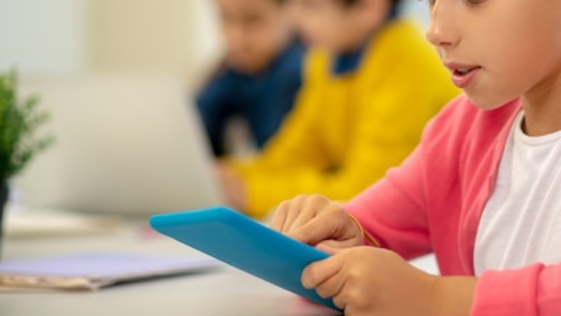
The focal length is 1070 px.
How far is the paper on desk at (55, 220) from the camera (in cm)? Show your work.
Edges: (4, 214), (119, 228)
True size ≈ 18.0 cm
Size in the image = √((119 − 4)² + (228 − 214)²) = 116 px
Distance from the camera = focal length × true size / size in the image = 1070 × 18.0 / 116 = 166.0 cm
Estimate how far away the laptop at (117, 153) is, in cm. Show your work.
Edges: (13, 182), (217, 182)
True size ≈ 36.1 cm
Size in the image = 217 − 13 = 204 px
Distance from the camera = focal length × true size / size in the image = 1070 × 36.1 / 204 = 189.3 cm
